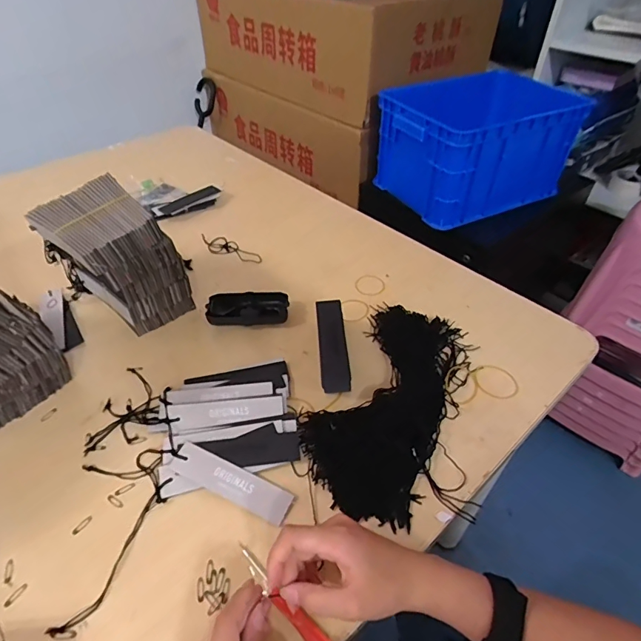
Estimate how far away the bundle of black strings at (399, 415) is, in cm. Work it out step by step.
Edge pixels: (393, 305), (393, 533)
Real size ~ 26.4 cm
Size in the image = 533 - 305 = 228 px
Focal length ~ 440 px
Depth = focal length * real size / size in the image = 440 * 26.4 / 228 = 50.9 cm
